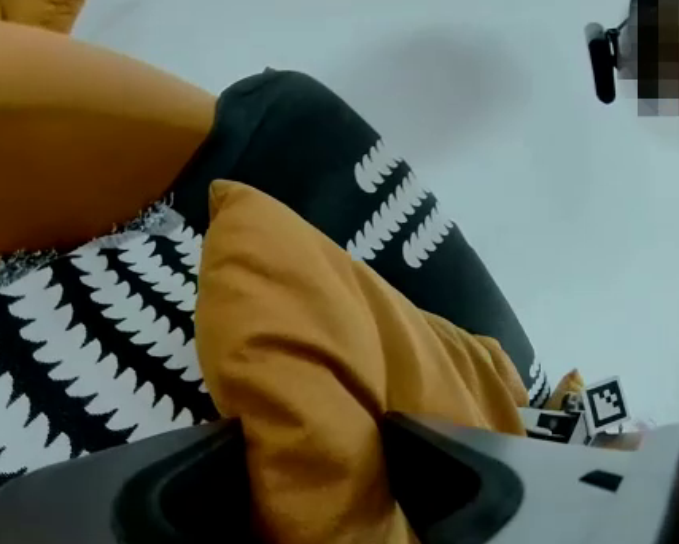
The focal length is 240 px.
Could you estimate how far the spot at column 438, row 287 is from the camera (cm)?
38.2
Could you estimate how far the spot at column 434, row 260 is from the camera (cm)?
37.3
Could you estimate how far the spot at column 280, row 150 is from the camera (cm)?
29.9
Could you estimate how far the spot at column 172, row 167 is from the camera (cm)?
22.3
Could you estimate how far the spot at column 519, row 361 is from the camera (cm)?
45.0
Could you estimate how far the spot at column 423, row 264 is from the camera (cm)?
37.0
